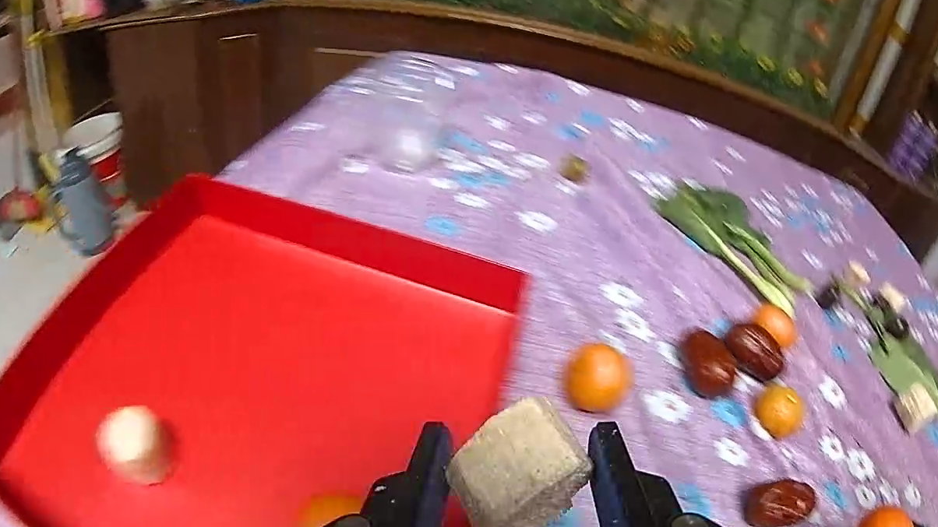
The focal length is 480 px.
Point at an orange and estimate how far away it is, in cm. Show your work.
Position in the image: (598, 370)
Edge pixels: (565, 377), (632, 377)
Size in pixels = 632 - 565 = 67 px
Real size ≈ 3.5 cm
Distance = focal length * real size / size in pixels = 480 * 3.5 / 67 = 25.1 cm
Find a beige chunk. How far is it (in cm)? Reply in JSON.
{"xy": [516, 476], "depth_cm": 10.6}
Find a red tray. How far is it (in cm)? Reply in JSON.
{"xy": [295, 342], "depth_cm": 23.1}
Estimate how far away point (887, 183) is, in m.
1.202
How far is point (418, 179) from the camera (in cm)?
38.7
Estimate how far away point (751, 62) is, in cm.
121.3
